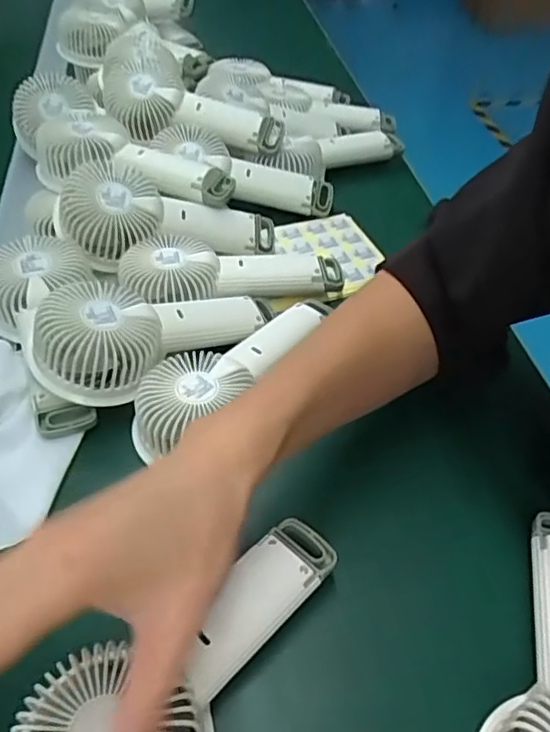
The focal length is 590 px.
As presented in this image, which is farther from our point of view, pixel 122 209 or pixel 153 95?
pixel 153 95

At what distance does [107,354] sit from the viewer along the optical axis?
0.39m

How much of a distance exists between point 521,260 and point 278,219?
12.79 inches

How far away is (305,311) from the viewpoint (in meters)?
0.46

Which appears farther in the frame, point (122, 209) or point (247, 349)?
point (122, 209)

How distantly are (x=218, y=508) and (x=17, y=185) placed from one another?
1.685 feet

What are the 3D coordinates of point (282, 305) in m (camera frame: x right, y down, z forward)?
(0.006, -0.050, 0.496)

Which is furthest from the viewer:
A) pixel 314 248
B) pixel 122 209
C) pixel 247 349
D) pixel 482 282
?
pixel 314 248

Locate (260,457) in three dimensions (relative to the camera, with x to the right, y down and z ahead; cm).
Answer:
(-0.7, 4.2, 26.7)

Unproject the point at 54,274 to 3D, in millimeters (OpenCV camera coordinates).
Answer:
(-171, -70, 463)

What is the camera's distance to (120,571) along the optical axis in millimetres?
215

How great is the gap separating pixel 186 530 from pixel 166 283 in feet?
0.86

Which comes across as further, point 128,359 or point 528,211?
point 128,359

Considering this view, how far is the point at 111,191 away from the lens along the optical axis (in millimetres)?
482

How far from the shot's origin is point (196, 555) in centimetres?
23.4

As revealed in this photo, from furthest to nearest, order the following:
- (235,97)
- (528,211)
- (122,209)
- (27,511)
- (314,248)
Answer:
(235,97) → (314,248) → (122,209) → (27,511) → (528,211)

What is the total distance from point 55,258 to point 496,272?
12.94 inches

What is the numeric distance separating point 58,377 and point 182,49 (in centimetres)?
61.4

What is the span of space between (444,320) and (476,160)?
104.90 inches

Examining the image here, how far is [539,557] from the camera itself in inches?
12.64

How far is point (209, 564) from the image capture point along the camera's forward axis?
0.23 m

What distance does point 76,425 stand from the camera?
15.41 inches

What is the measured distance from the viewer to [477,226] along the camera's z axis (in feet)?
1.05
